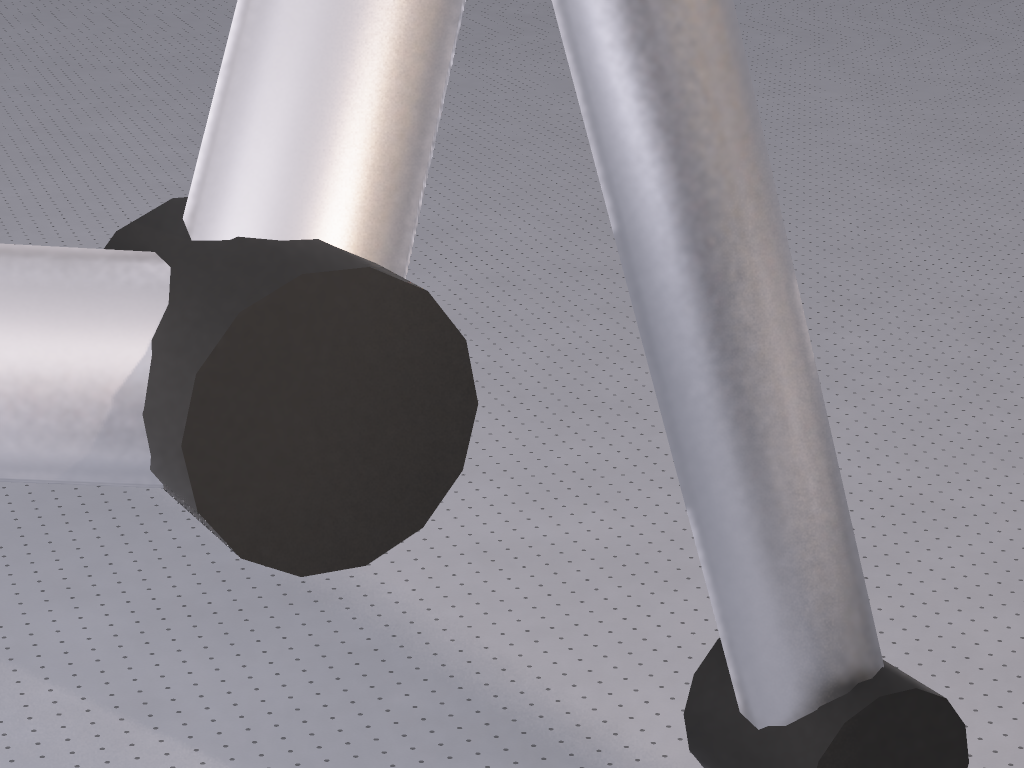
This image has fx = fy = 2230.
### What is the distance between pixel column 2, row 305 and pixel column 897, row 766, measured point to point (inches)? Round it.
Approx. 12in

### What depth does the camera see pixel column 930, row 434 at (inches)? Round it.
Approx. 46in

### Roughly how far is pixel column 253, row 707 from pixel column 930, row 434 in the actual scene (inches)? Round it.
Approx. 18in

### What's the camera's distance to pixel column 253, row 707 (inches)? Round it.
Approx. 33in

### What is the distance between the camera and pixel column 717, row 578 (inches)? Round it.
Approx. 22in

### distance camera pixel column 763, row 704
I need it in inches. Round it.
Approx. 23in

